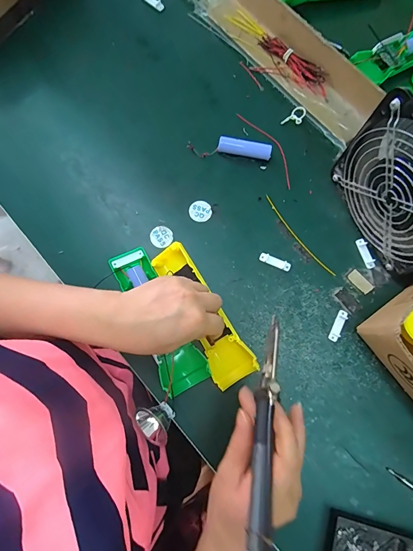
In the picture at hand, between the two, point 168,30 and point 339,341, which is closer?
point 339,341

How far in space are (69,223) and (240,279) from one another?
0.220 m

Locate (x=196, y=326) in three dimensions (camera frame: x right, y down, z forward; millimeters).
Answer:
(-9, 45, 281)

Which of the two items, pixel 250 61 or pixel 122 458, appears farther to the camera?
pixel 250 61

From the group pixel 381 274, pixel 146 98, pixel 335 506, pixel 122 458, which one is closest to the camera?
pixel 122 458

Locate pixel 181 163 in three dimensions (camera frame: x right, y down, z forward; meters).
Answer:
(-0.032, -0.143, 0.410)

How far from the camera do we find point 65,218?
0.397 metres

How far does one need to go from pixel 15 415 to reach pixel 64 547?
0.254ft

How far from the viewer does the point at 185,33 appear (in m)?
0.460

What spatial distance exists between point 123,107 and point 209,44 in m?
0.157

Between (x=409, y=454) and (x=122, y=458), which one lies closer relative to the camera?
(x=122, y=458)

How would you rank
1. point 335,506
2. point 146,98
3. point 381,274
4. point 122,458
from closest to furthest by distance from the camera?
point 122,458 < point 335,506 < point 381,274 < point 146,98

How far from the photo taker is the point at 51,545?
6.89 inches

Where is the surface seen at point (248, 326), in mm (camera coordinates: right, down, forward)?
(48, 58, 369)

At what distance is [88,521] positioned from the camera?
0.645ft

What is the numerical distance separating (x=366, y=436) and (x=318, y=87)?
434 millimetres

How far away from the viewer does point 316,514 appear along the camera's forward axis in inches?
13.02

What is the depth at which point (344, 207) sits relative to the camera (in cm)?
40.4

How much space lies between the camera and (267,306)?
1.227 ft

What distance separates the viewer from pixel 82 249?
15.30 inches

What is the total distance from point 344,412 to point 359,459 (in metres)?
0.048

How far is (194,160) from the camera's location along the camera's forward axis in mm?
413

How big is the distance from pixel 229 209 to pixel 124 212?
0.129 m
